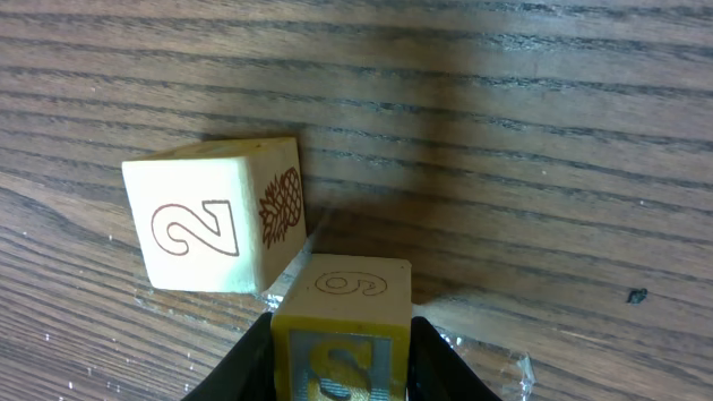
Give me the depth of the surface at (215, 125). Measure in cm. No need to be exact.
=> 10cm
How far away does the yellow-edged cube located at (340, 326) sit from the point where this was shot, in cm? No need to be exact.
=> 8cm
Between the surface at (673, 271) and the yellow-edged cube located at (340, 326), how far is it, in cm? No need to be exact.
=> 9cm
Depth estimate for the surface at (428, 121), please. Measure in cm. No need to be exact.
=> 9cm
Distance from camera: which is greater, the surface at (673, 271) or the surface at (61, 380)?
=> the surface at (61, 380)
